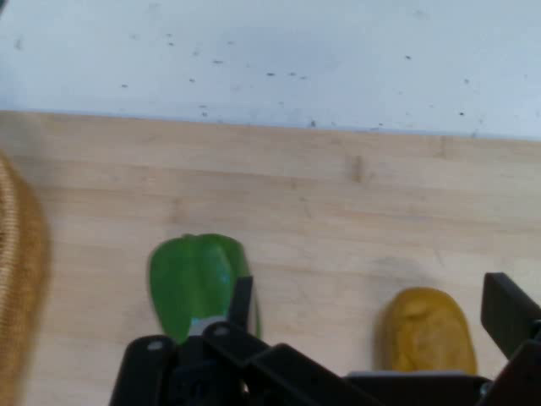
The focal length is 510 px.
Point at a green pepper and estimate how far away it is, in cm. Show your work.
Position in the image: (196, 270)
Edge pixels: (152, 298), (247, 268)
Size in the image = √((247 - 152)² + (298 - 268)²) = 100 px
Actual size ≈ 6.3 cm
Depth = focal length · actual size / size in the image = 510 · 6.3 / 100 = 32.1 cm
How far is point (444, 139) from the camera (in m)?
0.40
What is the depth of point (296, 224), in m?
0.39
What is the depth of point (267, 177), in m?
0.40
